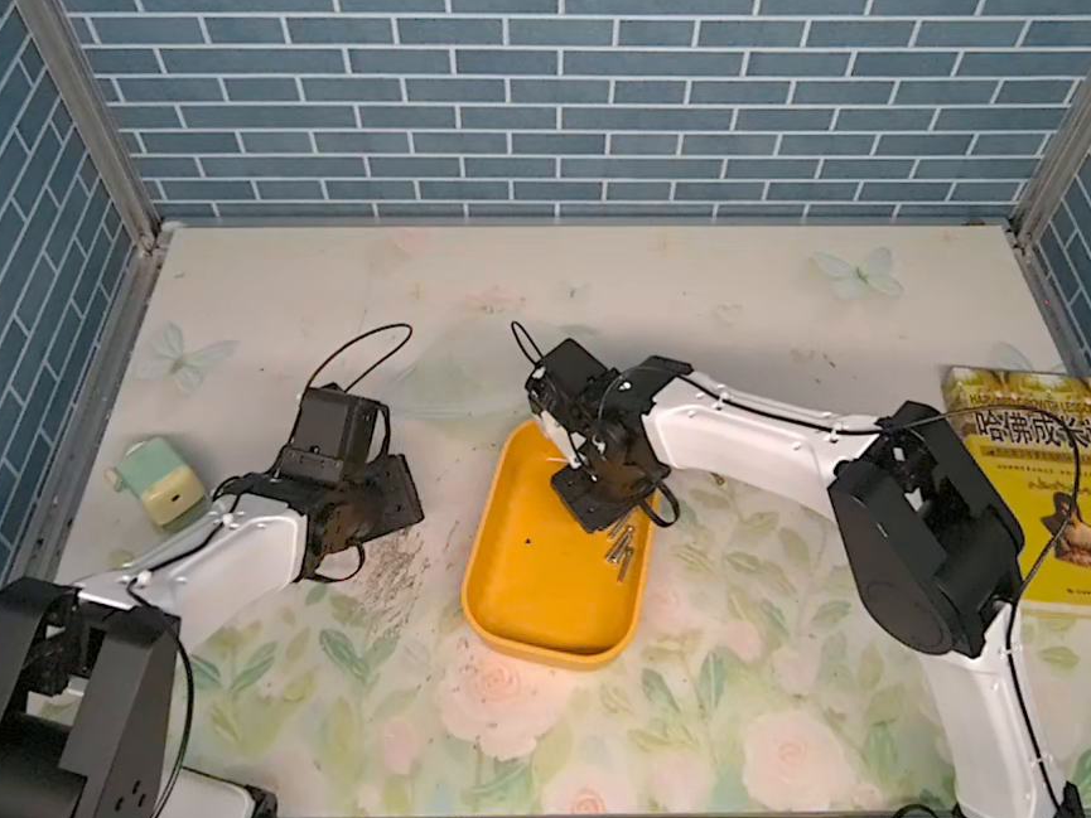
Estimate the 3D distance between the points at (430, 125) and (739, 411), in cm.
64.6
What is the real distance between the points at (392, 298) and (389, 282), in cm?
2.1
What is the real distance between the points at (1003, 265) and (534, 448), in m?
0.69
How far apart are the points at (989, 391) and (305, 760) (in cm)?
79.3
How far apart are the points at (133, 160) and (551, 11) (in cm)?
57.1
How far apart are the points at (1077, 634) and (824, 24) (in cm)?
68.1
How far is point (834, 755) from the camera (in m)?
0.82
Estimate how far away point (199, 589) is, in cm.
52.7
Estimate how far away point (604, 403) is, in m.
0.72
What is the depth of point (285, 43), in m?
1.06
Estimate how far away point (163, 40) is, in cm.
105.7
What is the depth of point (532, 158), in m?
1.19
